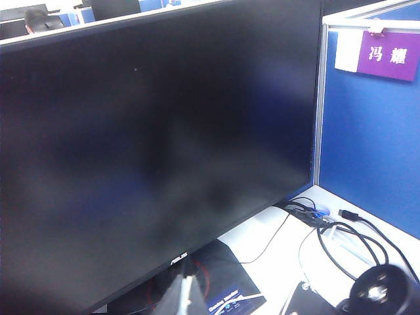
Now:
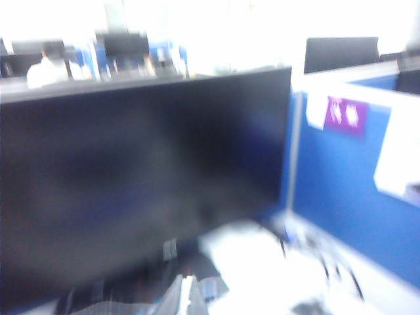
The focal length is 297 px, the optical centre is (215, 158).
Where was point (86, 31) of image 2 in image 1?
out of view
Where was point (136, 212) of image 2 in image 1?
[127, 225]
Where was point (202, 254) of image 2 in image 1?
[220, 251]
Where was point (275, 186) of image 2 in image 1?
[304, 163]
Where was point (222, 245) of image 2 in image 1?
[243, 237]
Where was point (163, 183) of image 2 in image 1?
[158, 182]
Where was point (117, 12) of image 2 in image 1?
out of view
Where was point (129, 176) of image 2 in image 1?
[108, 181]
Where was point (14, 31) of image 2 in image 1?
out of view
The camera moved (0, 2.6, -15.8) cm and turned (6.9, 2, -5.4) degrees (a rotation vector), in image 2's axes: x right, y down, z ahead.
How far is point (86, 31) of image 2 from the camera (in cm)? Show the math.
Same point in image 1: out of view, so can't triangulate
Estimated depth ≈ 361.7 cm
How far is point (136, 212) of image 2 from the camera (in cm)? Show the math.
Same point in image 1: (127, 225)
Lens distortion: small
Corrected for the turn = (127, 225) rotated by (-6.9, -2, 5.4) degrees = (104, 255)
Disparity in y = 255 − 212 = 43 px
Pixels from centre = 255 − 158 = 97 px
Depth = (focal length × move down − pixels from centre × move ahead) / disparity = (297 × 2.6 − 97 × (-15.8)) / 43 = (772.2 − (-1532.6)) / 43 = 2304.8 / 43 = 53.6 cm
